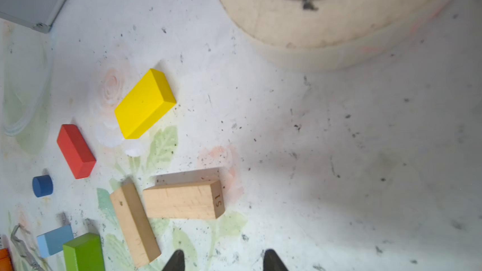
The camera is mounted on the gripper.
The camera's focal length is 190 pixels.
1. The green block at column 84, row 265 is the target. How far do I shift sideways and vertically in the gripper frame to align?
Left: 16 centimeters, then down: 13 centimeters
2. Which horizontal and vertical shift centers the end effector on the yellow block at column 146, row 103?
Left: 6 centimeters, then up: 5 centimeters
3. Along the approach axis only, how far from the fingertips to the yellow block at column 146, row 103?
10 centimeters
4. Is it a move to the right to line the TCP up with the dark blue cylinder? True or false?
False
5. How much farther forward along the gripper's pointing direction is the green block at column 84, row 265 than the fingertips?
8 centimeters
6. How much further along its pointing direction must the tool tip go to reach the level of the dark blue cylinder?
18 centimeters
